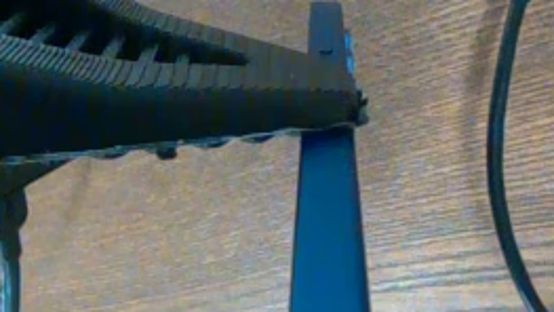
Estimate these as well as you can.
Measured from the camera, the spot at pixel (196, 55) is 0.101 metres away.
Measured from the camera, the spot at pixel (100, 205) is 0.342 metres away.
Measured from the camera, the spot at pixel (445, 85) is 0.220 metres away.
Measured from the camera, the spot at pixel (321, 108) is 0.095 metres away.
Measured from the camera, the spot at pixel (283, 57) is 0.100 metres away.
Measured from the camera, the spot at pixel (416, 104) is 0.228 metres away.
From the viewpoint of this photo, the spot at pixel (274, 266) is 0.271 metres away.
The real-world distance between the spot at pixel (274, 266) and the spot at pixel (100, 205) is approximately 0.112 metres.
